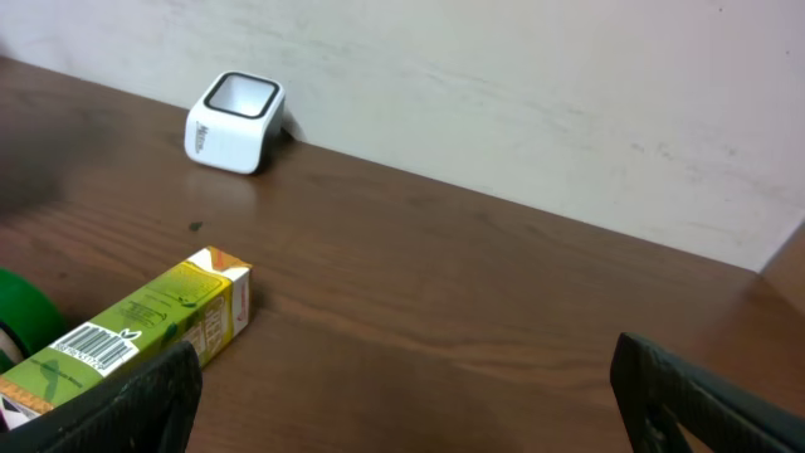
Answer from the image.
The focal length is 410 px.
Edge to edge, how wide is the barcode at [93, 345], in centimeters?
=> My estimate is 1.9 centimeters.
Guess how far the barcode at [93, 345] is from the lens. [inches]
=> Roughly 7.7 inches.
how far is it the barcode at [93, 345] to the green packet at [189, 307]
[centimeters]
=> The distance is about 4.7 centimeters.
